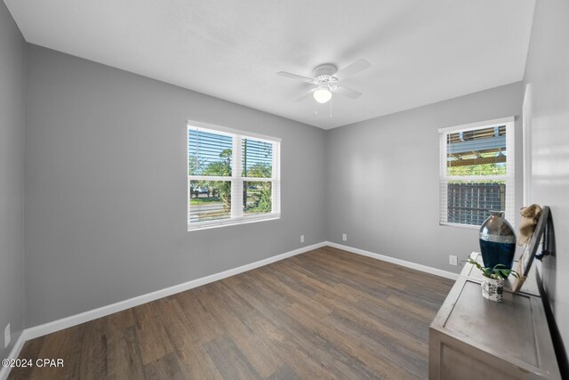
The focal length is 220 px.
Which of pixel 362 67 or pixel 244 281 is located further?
pixel 244 281

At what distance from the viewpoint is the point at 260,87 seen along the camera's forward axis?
8.85ft

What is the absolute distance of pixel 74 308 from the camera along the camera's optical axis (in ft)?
6.73

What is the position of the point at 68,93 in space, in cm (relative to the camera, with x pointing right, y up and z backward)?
(-202, 90, -203)

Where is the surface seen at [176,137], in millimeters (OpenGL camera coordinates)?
(-1327, 645, -2666)

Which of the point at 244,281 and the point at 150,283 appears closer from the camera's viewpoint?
the point at 150,283

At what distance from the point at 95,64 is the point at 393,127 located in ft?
13.0

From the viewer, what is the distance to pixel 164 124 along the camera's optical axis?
2.58 metres

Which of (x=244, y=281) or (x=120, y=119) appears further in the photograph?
(x=244, y=281)

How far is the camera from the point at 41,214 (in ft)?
6.27

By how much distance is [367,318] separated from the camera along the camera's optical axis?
2170mm

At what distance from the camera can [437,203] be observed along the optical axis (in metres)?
3.14

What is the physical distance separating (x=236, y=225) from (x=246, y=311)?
1238mm

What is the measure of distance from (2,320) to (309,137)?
4.20 meters

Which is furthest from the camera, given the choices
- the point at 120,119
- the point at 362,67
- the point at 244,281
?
the point at 244,281

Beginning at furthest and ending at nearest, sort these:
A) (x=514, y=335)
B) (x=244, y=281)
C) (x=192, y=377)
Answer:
1. (x=244, y=281)
2. (x=192, y=377)
3. (x=514, y=335)

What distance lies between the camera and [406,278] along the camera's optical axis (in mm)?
3020

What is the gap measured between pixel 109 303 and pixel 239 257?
153 centimetres

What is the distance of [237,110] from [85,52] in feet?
5.51

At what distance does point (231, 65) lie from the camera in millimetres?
2203

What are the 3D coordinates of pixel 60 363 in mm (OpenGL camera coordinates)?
(-1676, -1299, -1626)

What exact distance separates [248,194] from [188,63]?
190 cm

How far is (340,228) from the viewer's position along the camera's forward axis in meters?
4.43
